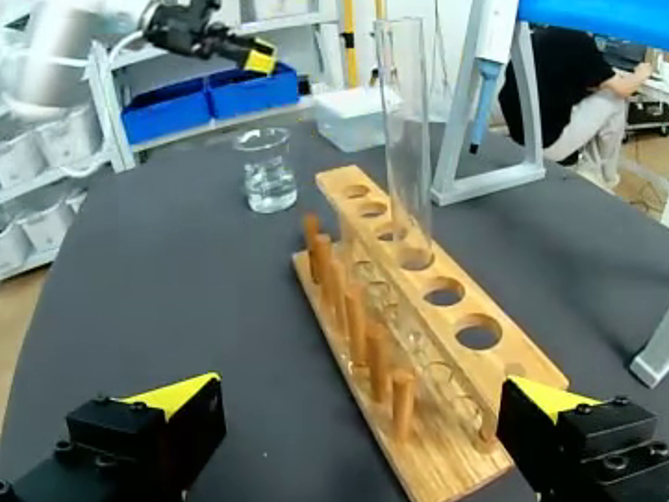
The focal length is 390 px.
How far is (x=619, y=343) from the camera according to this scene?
0.746 feet

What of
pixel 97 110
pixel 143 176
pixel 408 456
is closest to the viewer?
pixel 408 456

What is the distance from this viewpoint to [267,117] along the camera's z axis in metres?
2.10

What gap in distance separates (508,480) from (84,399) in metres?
0.30

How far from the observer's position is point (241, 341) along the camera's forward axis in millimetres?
289

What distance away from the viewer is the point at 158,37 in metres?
0.45

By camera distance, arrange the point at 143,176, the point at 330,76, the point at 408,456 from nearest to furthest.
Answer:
the point at 408,456 < the point at 143,176 < the point at 330,76

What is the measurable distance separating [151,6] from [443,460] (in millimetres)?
589

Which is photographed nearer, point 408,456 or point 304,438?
point 408,456

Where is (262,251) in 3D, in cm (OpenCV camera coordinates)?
(-7.2, 0.0, 38.6)

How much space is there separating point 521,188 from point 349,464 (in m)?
0.37

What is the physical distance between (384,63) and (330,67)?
2264 millimetres

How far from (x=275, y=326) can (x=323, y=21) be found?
1763 mm

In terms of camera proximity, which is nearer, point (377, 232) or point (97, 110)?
point (377, 232)

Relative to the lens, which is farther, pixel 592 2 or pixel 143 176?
pixel 143 176

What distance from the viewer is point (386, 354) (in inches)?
7.69

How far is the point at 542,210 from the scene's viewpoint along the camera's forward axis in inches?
15.15

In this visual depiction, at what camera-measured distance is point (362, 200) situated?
266 mm

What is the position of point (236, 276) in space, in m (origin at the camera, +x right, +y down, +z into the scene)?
(-0.091, 0.024, 0.355)

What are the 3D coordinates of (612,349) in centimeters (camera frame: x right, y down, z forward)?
(20.0, 7.3, 22.5)

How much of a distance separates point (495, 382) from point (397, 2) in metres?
2.60

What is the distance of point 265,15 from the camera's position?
1.53 metres

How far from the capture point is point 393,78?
0.493ft
